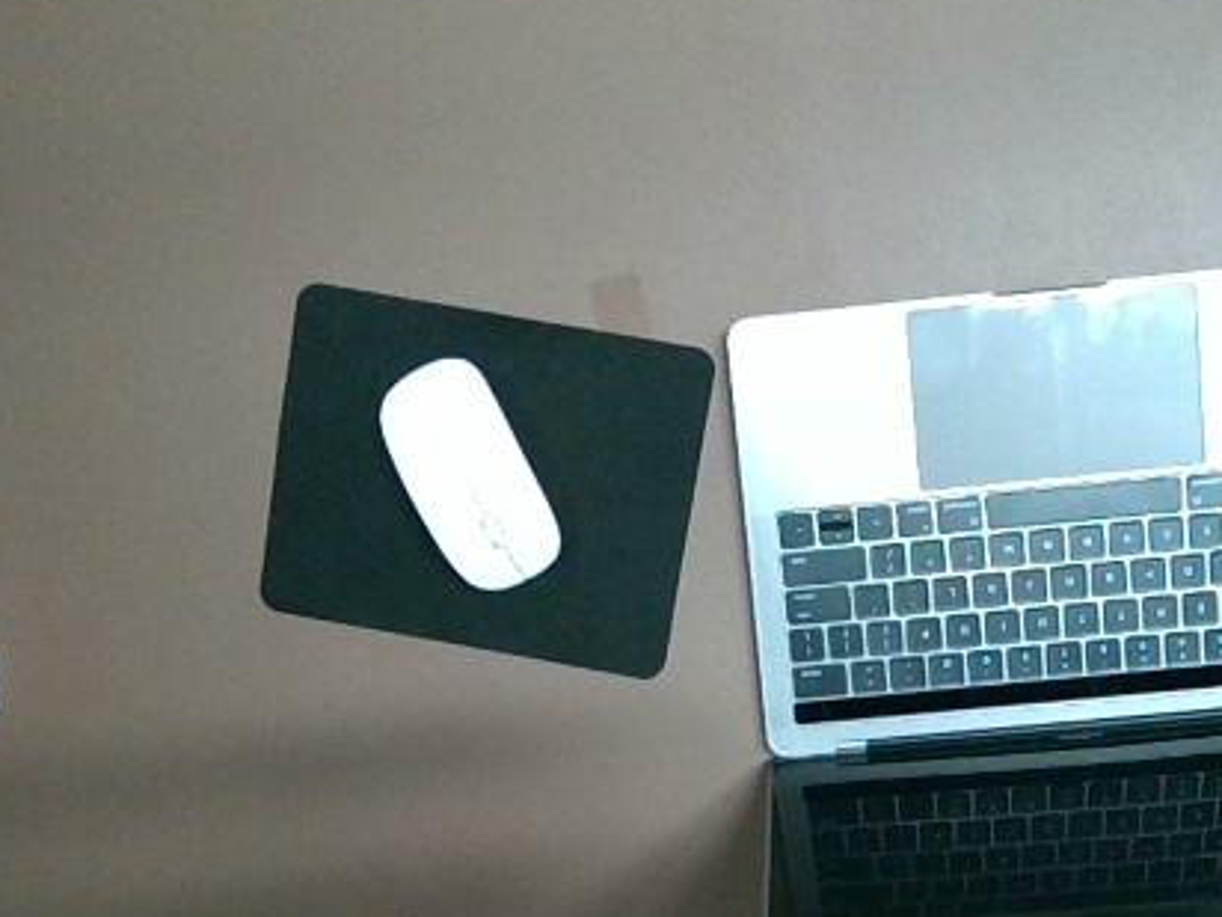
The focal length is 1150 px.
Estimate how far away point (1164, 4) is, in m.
0.52
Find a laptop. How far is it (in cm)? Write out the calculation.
Location: (1087, 508)
Opposite edges: (1051, 292), (1095, 732)
Apparent size = √((1095 - 1051)² + (732 - 292)²) = 442 px
True size ≈ 21.0 cm
Depth = focal length × true size / apparent size = 1150 × 21.0 / 442 = 54.6 cm
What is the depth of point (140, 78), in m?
0.55
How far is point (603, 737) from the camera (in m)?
0.57
